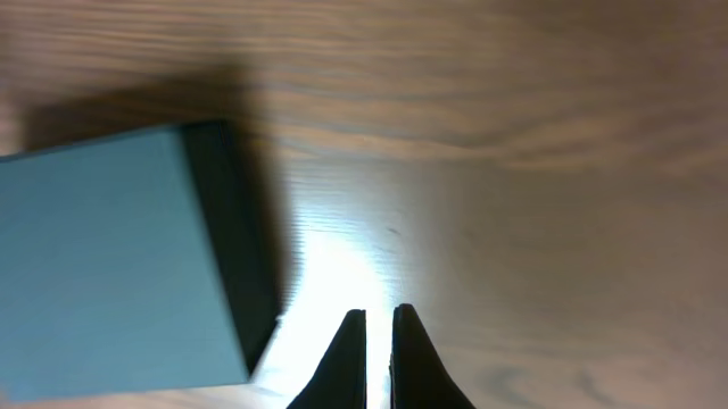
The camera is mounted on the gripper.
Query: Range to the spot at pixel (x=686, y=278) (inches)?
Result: The camera is 11.5 in from the spot at pixel (x=686, y=278).
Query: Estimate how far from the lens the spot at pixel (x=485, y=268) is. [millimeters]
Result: The depth is 306 mm.
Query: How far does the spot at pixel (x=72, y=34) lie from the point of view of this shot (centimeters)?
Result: It's roughly 28.7 cm from the lens.
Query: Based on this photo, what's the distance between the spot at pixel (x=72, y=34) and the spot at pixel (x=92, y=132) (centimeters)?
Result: Roughly 7.6 cm.
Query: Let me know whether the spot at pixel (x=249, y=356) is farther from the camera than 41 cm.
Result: No.
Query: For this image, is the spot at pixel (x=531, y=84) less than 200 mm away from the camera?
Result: No.
